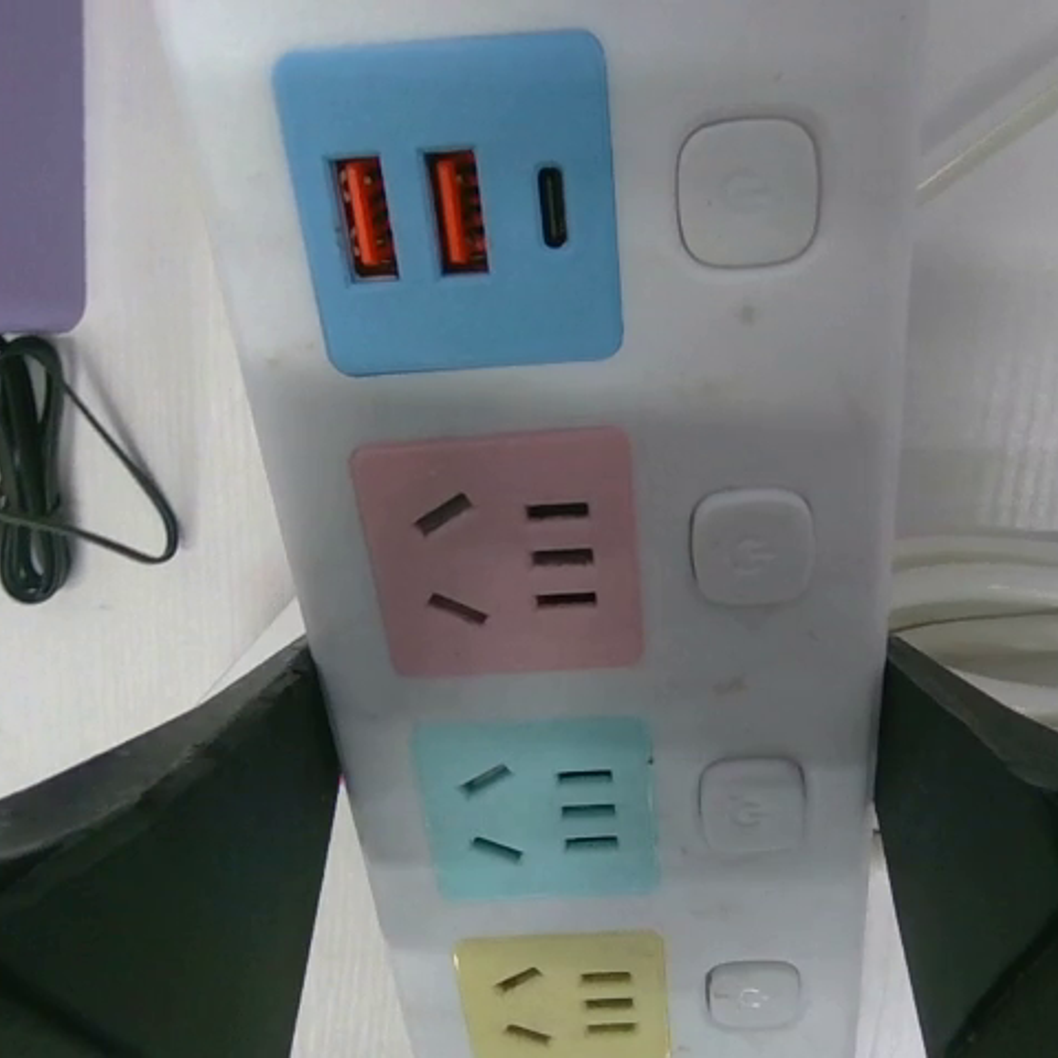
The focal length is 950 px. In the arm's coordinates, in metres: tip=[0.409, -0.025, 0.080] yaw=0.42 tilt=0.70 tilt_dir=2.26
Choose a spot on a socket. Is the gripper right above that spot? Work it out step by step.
Socket: at (532, 787)
Where the gripper would land: (612, 651)
Error right in the picture: about -0.004 m
Error up in the picture: about -0.010 m
Picture right, in the arm's axes = (cos(yaw), sin(yaw)) = (cos(0.42), sin(0.42)) = (0.913, 0.408)
Picture up, in the arm's axes = (-sin(yaw), cos(yaw)) = (-0.408, 0.913)
Move = error right * picture right + error up * picture up = -0.004 * (0.913, 0.408) + (-0.010) * (-0.408, 0.913) = (0.000, -0.011) m
New position = tip + move = (0.409, -0.025) + (0.000, -0.011) = (0.409, -0.036) m
Distance to move = sqrt(0.000^2 + (-0.011)^2) = 0.011 m
Lined up (within 0.02 m)? 0.011 < 0.02, so yes
